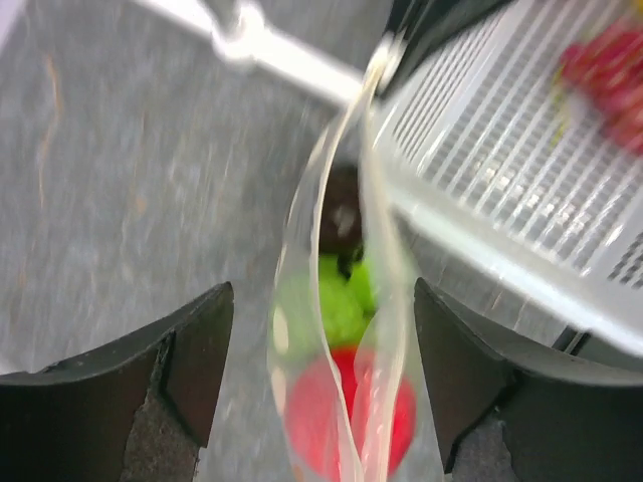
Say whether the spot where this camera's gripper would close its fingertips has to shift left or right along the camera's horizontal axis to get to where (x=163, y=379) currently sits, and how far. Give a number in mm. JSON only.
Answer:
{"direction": "left", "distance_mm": 34}

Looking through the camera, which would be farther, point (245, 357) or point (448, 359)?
point (245, 357)

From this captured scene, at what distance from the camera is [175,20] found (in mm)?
433

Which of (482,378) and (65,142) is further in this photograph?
(65,142)

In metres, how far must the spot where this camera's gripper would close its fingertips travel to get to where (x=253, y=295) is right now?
0.285

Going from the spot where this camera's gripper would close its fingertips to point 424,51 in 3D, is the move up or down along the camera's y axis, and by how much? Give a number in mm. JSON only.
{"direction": "up", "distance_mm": 98}

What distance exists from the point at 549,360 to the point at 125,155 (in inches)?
18.77

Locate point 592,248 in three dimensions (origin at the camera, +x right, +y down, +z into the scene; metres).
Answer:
(0.241, 0.005, 0.354)

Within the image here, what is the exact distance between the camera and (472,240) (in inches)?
10.98

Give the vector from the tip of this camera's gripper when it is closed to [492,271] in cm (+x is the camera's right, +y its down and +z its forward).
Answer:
(11.8, 0.2, 12.7)

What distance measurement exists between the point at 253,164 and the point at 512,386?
1.252 feet

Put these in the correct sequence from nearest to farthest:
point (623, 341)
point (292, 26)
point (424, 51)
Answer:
point (424, 51), point (623, 341), point (292, 26)

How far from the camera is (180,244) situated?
436mm

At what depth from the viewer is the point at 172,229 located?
1.435 ft

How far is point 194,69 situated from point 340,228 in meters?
0.270

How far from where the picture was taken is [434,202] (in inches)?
14.56

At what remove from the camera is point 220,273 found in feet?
1.402

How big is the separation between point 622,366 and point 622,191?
0.159 m

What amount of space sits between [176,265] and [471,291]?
1.029ft

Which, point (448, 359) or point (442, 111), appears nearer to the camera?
point (448, 359)

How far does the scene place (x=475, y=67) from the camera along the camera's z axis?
1.210 ft

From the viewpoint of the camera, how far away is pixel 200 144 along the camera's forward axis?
430 millimetres

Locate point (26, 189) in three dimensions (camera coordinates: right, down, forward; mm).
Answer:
(-364, -65, 472)

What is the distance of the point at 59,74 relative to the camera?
0.462 m

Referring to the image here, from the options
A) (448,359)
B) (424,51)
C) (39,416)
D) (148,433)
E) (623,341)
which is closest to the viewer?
(39,416)

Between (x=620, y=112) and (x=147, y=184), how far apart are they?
1.505 feet

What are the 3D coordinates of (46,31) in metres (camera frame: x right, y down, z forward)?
(-0.334, -0.252, 0.464)
